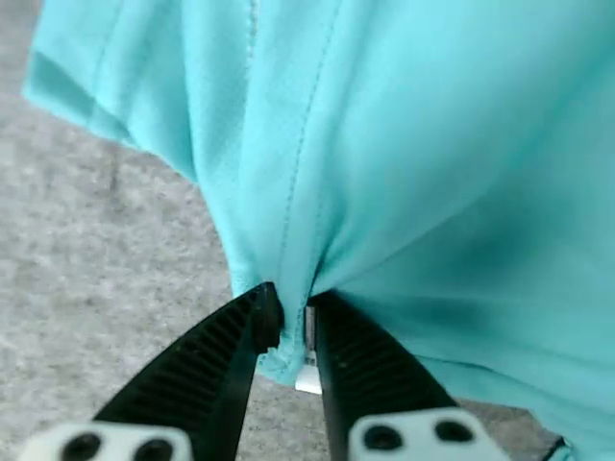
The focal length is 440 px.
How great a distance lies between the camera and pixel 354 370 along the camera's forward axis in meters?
0.093

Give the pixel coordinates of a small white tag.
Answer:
(307,377)

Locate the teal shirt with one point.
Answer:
(404,144)

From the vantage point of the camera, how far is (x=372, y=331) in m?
0.106

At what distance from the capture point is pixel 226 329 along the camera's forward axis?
10.7cm

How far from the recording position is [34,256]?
127 mm

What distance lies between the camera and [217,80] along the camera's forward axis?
9.8 cm

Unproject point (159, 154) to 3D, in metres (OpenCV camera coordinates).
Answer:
(-0.033, -0.017, 0.106)

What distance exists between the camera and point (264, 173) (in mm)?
108

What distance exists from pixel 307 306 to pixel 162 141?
58 mm

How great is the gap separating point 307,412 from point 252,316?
0.062m

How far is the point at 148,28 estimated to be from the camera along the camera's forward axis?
93 millimetres

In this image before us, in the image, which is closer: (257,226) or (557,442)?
(257,226)

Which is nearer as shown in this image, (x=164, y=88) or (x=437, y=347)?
(x=164, y=88)

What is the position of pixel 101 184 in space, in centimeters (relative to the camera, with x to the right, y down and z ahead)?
(-5.1, -1.1, 11.5)

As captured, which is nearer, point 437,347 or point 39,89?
point 39,89

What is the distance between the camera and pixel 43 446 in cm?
7.0

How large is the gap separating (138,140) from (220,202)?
0.079 ft
